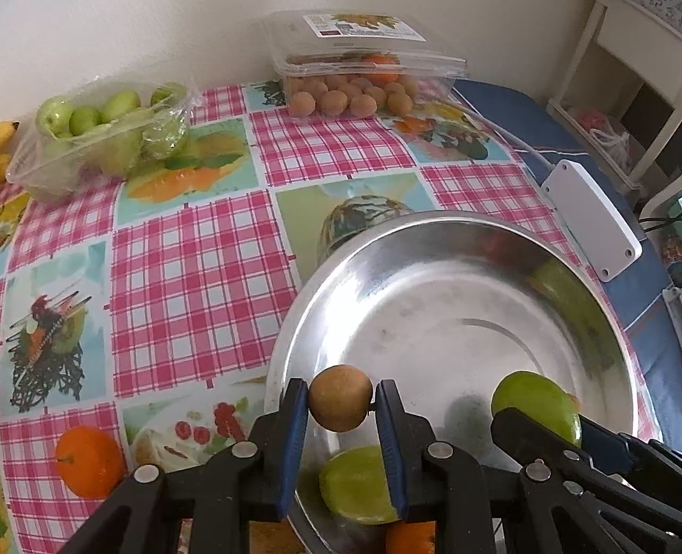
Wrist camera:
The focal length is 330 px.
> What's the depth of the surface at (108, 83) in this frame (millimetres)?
232
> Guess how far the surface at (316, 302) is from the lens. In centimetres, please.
15.7
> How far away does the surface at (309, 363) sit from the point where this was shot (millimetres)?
154
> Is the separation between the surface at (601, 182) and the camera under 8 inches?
No.
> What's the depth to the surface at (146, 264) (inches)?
7.5
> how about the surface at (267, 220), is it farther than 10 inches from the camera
No.
